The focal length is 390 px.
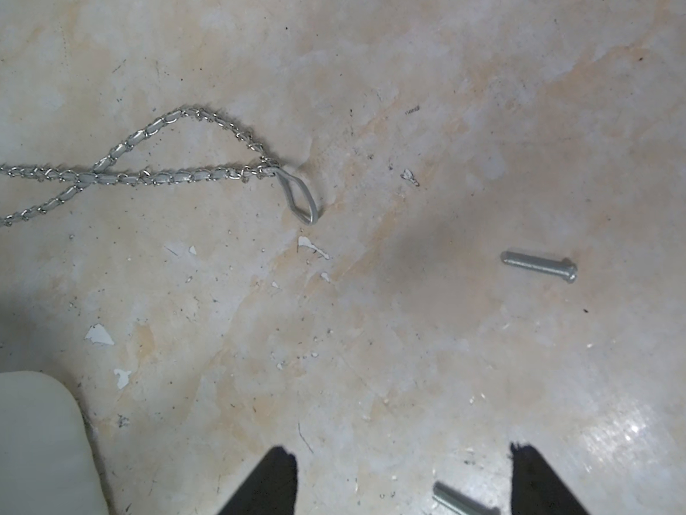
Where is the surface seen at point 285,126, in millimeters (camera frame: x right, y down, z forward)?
(-32, -71, 229)

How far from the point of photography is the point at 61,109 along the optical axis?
281mm

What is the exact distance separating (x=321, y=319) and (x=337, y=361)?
0.022m

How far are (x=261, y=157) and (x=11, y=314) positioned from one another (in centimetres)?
19.6

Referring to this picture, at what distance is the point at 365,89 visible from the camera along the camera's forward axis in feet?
0.708

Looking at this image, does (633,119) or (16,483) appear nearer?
(633,119)

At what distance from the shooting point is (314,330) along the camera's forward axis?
216mm

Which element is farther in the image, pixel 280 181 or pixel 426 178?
pixel 280 181

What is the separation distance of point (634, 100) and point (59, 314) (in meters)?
0.346

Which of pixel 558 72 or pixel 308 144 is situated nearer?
pixel 558 72

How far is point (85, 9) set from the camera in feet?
0.924

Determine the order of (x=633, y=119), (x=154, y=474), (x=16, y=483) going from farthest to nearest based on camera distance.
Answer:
(x=154, y=474) → (x=16, y=483) → (x=633, y=119)

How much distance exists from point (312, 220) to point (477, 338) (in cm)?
10.2

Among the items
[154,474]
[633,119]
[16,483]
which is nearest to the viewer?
[633,119]

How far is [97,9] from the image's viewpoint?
27.8 cm

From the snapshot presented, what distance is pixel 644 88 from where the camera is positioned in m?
0.172

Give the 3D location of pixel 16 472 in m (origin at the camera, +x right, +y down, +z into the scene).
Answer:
(-0.151, 0.093, 0.204)

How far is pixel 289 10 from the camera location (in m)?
0.234

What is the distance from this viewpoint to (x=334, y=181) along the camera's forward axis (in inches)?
8.58

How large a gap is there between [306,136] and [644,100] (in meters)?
0.172

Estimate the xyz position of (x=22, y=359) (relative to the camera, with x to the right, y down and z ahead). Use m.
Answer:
(-0.201, 0.059, 0.275)

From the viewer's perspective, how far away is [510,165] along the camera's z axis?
0.189m

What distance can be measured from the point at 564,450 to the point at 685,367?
63mm
